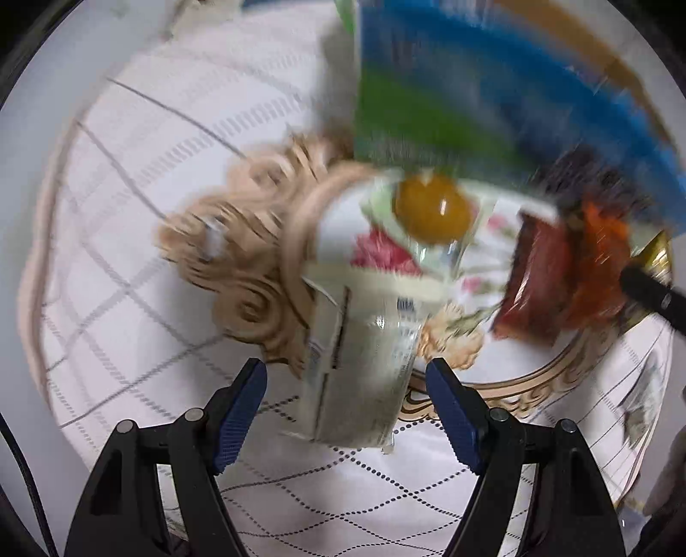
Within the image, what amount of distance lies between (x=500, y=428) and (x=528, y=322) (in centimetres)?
11.0

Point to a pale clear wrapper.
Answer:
(359, 360)

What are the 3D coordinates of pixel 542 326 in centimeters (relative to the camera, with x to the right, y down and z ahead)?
(13.2, 2.5, 13.8)

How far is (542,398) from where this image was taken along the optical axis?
14.0 cm

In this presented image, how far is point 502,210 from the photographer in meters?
0.137

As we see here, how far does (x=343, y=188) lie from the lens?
0.136 m

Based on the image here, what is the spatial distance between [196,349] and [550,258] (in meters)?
0.230

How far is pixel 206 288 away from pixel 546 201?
0.202 m

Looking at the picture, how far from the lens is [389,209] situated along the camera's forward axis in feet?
0.447

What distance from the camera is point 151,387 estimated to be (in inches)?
4.88

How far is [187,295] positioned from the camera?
0.421 ft

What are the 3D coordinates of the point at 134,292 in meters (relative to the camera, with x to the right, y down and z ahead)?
(-0.128, 0.002, 0.123)

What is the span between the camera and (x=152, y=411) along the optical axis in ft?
0.402

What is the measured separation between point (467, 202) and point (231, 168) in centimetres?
13.5

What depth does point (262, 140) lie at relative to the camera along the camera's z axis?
5.20 inches
